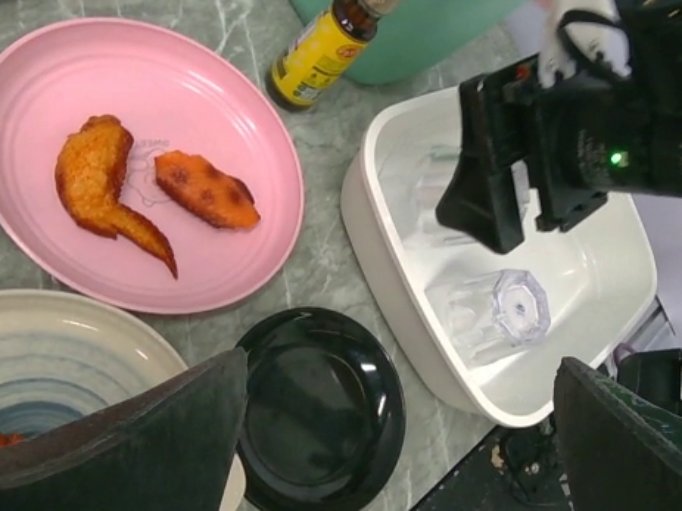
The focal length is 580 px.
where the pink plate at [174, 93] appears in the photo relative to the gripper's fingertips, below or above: above
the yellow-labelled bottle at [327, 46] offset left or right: 0.065 m left
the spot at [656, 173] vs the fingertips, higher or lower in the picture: higher
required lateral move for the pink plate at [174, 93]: left
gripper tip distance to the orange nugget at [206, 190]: 0.286 m
